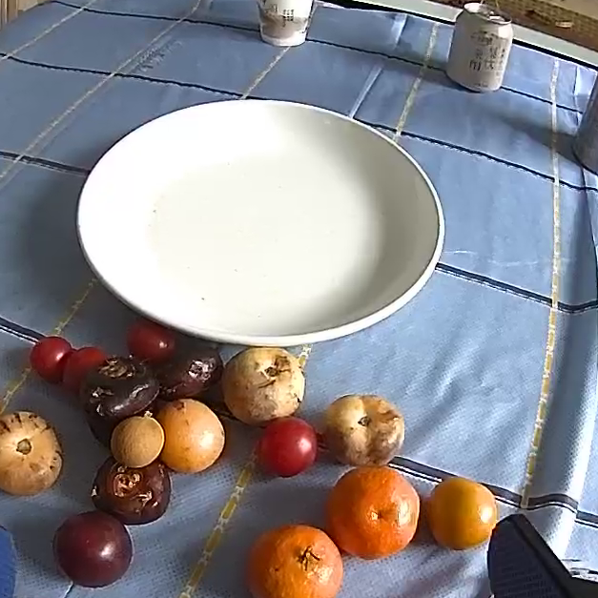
Of the white plate and the orange at (371, 505), nearest the camera position is the orange.
A grasp on the orange at (371, 505) requires a jaw opening of about two inches.
The white plate at (249, 221) and the orange at (371, 505) are nine inches apart.
